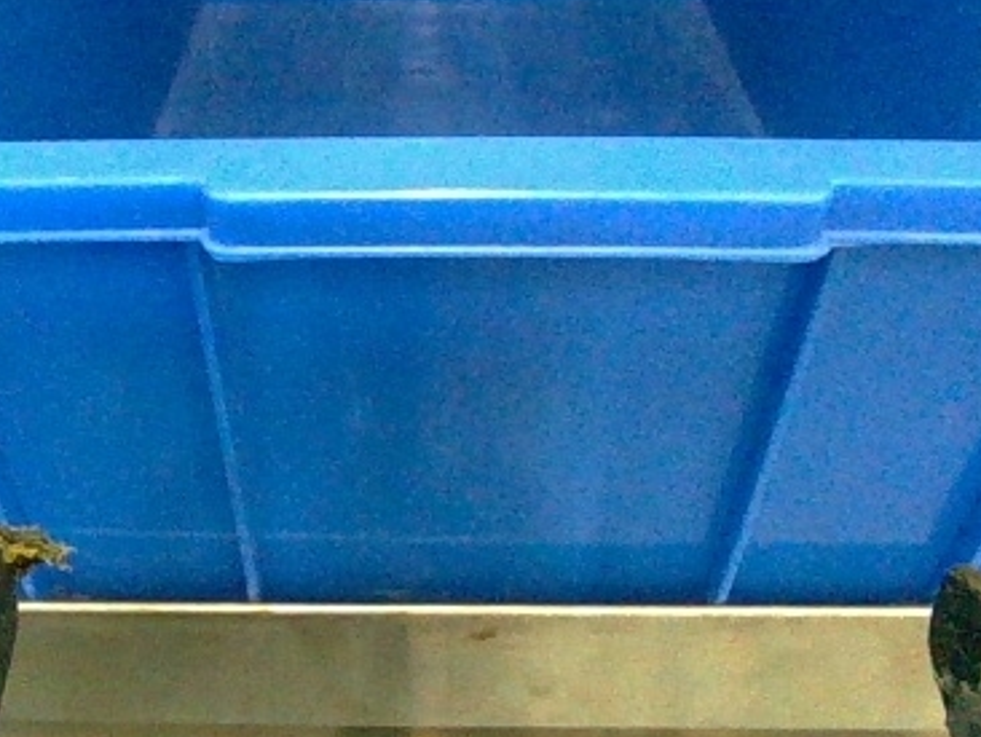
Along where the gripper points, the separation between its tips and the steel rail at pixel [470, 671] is 13.3 centimeters.
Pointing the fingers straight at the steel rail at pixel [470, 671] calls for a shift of 1.5 centimeters to the right and 15.3 centimeters down.
